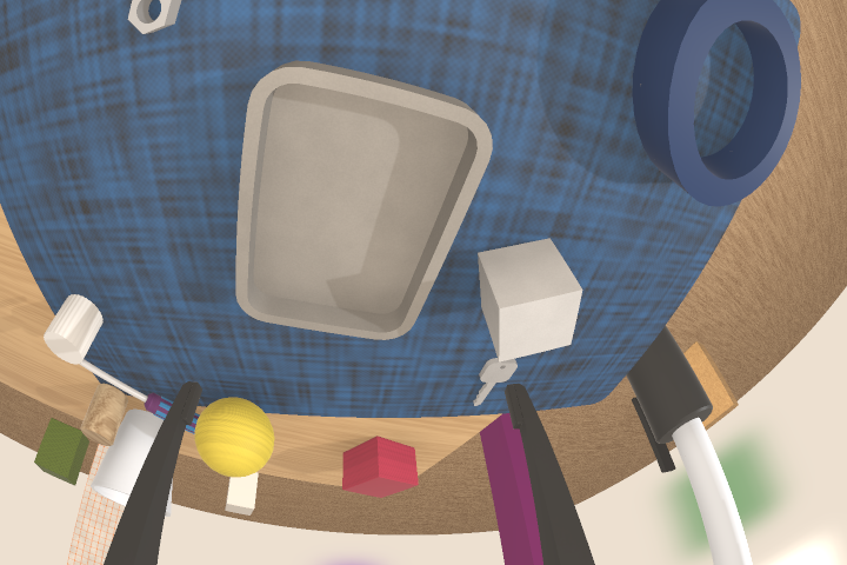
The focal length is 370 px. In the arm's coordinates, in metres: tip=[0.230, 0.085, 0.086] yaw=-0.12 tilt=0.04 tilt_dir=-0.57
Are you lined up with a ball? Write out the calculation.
Ball: pixel (234, 437)
Going straight down, the gripper lands at: (351, 251)
Error right in the picture ≈ -0.079 m
Error up in the picture ≈ -0.109 m
Picture right, in the arm's axes = (cos(yaw), sin(yaw)) = (cos(-0.12), sin(-0.12)) = (0.993, -0.120)
Picture up, in the arm's axes = (-sin(yaw), cos(yaw)) = (0.120, 0.993)
Move = error right × picture right + error up × picture up = -0.079 × (0.993, -0.120) + (-0.109) × (0.120, 0.993) = (-0.092, -0.099) m
Target = tip + move = (0.230, 0.085) + (-0.092, -0.099) = (0.138, -0.014) m
Length of the move = √((-0.092)² + (-0.099)²) = 0.135 m
Lined up (within 0.02 m)? 0.135 ≥ 0.02, so no
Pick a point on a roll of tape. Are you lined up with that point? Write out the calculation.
Roll of tape: pixel (674, 84)
Going straight down, the gripper lands at: (351, 251)
Error right in the picture ≈ 0.118 m
Error up in the picture ≈ 0.090 m
Picture right, in the arm's axes = (cos(yaw), sin(yaw)) = (cos(-0.12), sin(-0.12)) = (0.993, -0.120)
Picture up, in the arm's axes = (-sin(yaw), cos(yaw)) = (0.120, 0.993)
Move = error right × picture right + error up × picture up = 0.118 × (0.993, -0.120) + 0.090 × (0.120, 0.993) = (0.128, 0.075) m
Target = tip + move = (0.230, 0.085) + (0.128, 0.075) = (0.358, 0.160) m
Length of the move = √(0.128² + 0.075²) = 0.148 m
Lined up (within 0.02 m)? 0.148 ≥ 0.02, so no
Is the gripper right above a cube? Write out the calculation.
Cube: pixel (528, 298)
Going straight down, the gripper lands at: (351, 251)
Error right in the picture ≈ 0.072 m
Error up in the picture ≈ -0.001 m
Picture right, in the arm's axes = (cos(yaw), sin(yaw)) = (cos(-0.12), sin(-0.12)) = (0.993, -0.120)
Picture up, in the arm's axes = (-sin(yaw), cos(yaw)) = (0.120, 0.993)
Move = error right × picture right + error up × picture up = 0.072 × (0.993, -0.120) + (-0.001) × (0.120, 0.993) = (0.071, -0.010) m
Target = tip + move = (0.230, 0.085) + (0.071, -0.010) = (0.301, 0.075) m
Length of the move = √(0.071² + (-0.010)²) = 0.072 m
Lined up (within 0.02 m)? 0.072 ≥ 0.02, so no
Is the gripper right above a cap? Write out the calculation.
Cap: pixel (73, 328)
Going straight down, the gripper lands at: (351, 251)
Error right in the picture ≈ -0.165 m
Error up in the picture ≈ -0.029 m
Picture right, in the arm's axes = (cos(yaw), sin(yaw)) = (cos(-0.12), sin(-0.12)) = (0.993, -0.120)
Picture up, in the arm's axes = (-sin(yaw), cos(yaw)) = (0.120, 0.993)
Move = error right × picture right + error up × picture up = -0.165 × (0.993, -0.120) + (-0.029) × (0.120, 0.993) = (-0.167, -0.009) m
Target = tip + move = (0.230, 0.085) + (-0.167, -0.009) = (0.063, 0.076) m
Length of the move = √((-0.167)² + (-0.009)²) = 0.167 m
Lined up (within 0.02 m)? 0.167 ≥ 0.02, so no
